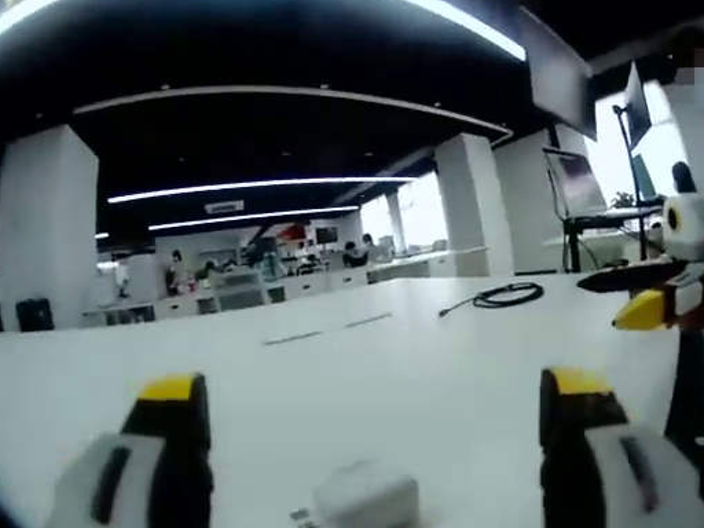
pixel of the white table:
377,369
